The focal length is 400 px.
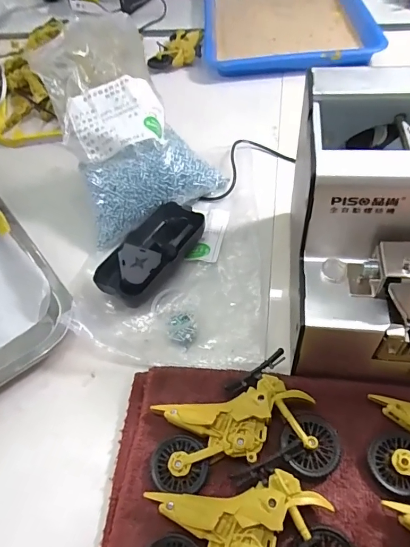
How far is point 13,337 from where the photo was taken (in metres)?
0.34

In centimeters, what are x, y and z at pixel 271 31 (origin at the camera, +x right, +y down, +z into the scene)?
(10.4, -38.2, 64.0)

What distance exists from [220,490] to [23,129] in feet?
1.58

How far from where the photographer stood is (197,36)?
62.3 centimetres

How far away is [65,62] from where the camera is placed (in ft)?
1.35

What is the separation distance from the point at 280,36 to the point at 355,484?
62.7 cm

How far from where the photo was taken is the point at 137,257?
351 mm

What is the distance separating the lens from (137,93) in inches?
15.06

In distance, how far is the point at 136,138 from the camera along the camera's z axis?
370mm

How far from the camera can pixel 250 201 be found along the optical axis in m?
0.42

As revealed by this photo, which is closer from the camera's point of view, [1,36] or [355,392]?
[355,392]

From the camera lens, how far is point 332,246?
0.880 feet

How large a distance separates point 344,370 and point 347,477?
6.7 cm

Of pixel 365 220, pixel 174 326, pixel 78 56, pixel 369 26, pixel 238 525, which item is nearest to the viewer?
pixel 238 525

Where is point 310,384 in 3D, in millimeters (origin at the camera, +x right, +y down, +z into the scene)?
(75, 79, 286)

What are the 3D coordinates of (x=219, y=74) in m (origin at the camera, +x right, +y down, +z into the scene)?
(0.021, -0.286, 0.581)

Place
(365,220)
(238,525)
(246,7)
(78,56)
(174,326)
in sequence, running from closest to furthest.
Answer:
(238,525)
(365,220)
(174,326)
(78,56)
(246,7)

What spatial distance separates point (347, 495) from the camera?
24.8cm

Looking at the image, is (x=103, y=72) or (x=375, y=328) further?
(x=103, y=72)

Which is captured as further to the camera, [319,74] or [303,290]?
[319,74]

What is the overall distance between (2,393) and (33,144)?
0.34 m

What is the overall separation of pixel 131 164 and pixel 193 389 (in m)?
0.21

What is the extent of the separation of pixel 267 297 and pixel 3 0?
0.81 m
